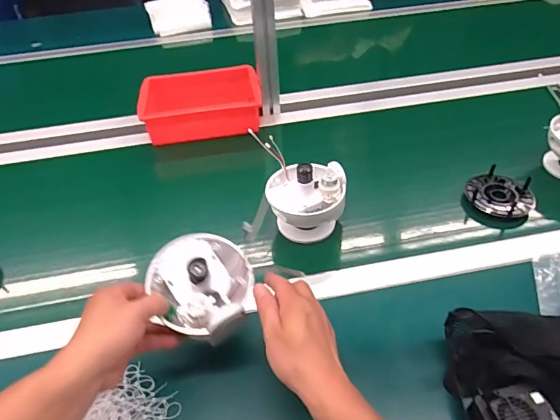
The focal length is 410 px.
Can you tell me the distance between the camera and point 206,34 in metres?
1.27

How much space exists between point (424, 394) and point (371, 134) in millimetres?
562

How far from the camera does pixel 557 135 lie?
0.68 meters

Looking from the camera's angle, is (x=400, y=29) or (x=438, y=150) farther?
(x=400, y=29)

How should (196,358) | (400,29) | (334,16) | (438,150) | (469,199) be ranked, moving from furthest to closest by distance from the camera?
(400,29), (334,16), (438,150), (469,199), (196,358)

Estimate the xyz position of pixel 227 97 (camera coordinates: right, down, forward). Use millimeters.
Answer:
(-118, -254, 927)

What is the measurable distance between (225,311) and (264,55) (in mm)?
552

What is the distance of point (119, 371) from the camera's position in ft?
1.30

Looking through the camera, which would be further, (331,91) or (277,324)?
(331,91)

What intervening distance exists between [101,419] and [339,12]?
50.46 inches

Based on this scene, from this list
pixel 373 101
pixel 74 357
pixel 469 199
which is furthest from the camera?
pixel 373 101

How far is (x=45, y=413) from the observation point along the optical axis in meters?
0.34

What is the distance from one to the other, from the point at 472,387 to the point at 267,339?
231mm

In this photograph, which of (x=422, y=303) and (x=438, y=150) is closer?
(x=422, y=303)

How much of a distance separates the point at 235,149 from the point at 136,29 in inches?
26.11

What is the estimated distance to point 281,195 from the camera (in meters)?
0.61

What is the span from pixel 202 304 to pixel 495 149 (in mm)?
632

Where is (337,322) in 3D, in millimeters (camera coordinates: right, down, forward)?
(75, 148, 539)

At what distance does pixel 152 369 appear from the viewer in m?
0.51

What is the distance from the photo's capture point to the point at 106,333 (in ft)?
1.25

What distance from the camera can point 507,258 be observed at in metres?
0.58

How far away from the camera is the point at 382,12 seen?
1.30 meters

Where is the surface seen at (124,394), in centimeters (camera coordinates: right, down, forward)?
(-17.8, 21.1, 47.1)
